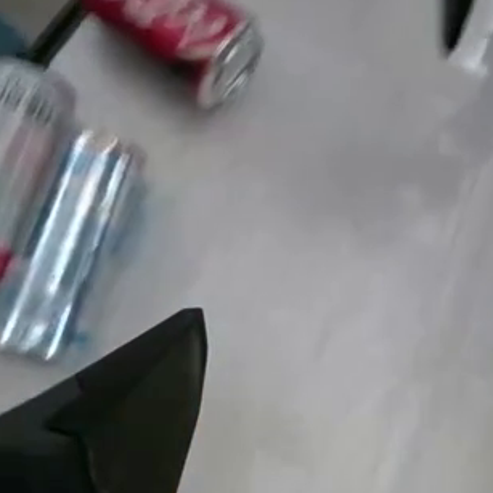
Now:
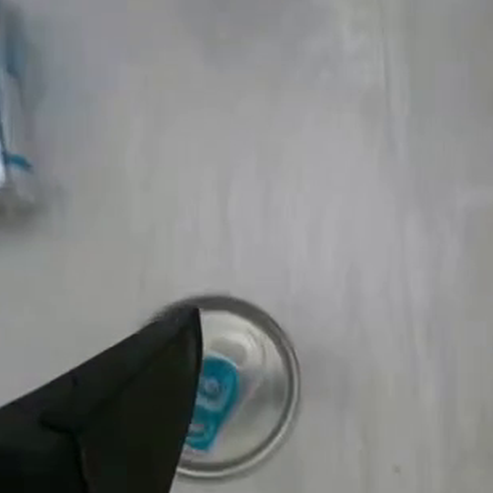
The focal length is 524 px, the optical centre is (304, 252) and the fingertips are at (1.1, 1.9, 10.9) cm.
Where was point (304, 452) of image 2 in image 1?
out of view
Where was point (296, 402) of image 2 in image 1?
out of view
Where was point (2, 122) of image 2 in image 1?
[82, 302]
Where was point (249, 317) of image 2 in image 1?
out of view
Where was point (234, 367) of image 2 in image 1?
out of view
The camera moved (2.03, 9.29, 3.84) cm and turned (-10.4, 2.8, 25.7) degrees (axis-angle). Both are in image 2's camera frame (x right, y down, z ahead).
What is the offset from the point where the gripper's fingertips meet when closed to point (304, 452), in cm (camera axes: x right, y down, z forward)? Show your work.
In image 1: out of view, so can't triangulate
Estimated depth ≈ 27.0 cm
Right of the camera = (x − centre x) × depth ÷ focal length = (304 − 304) × 27.0 ÷ 524 = 0.0 cm
Down from the camera = (y − centre y) × depth ÷ focal length = (452 − 252) × 27.0 ÷ 524 = 10.3 cm
Offset = (right, down, depth) − fingertips = (0.0, 10.3, 27.0) − (1.1, 1.9, 10.9) = (-1.1, 8.4, 16.1) cm
Would closing now pinch that exact spot? no
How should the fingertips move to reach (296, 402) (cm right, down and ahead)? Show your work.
In image 1: out of view, so can't triangulate
Estimated depth ≈ 14.8 cm
Right of the camera = (x − centre x) × depth ÷ focal length = (296 − 304) × 14.8 ÷ 524 = -0.2 cm
Down from the camera = (y − centre y) × depth ÷ focal length = (402 − 252) × 14.8 ÷ 524 = 4.2 cm
Offset = (right, down, depth) − fingertips = (-0.2, 4.2, 14.8) − (1.1, 1.9, 10.9) = (-1.3, 2.3, 3.9) cm
Would closing now pinch that exact spot? no
